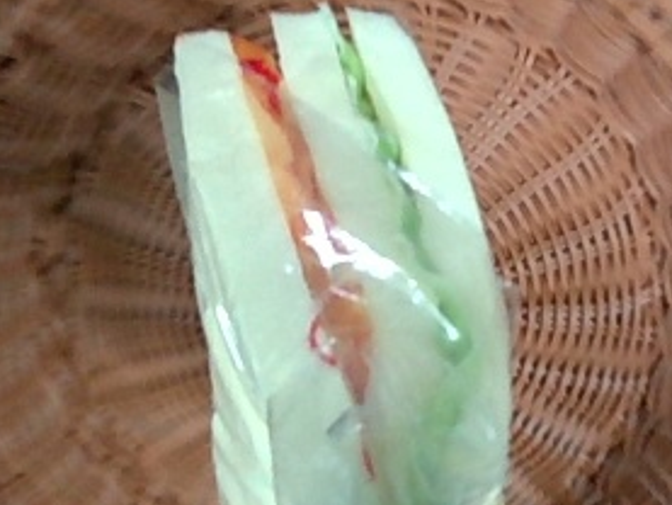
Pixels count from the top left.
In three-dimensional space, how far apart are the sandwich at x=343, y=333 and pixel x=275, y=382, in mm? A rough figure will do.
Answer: About 12 mm.
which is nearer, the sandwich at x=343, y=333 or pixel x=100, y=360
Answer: The sandwich at x=343, y=333.
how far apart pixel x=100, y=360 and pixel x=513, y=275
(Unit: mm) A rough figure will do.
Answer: About 155 mm.
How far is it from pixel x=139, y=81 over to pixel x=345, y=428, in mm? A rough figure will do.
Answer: About 227 mm.
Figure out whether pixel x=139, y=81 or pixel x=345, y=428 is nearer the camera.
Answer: Pixel x=345, y=428.
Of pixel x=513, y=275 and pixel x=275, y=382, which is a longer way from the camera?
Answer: Pixel x=513, y=275.
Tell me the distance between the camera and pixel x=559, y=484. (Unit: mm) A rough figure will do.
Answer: About 348 mm.
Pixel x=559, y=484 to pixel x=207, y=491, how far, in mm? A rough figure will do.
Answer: About 133 mm.
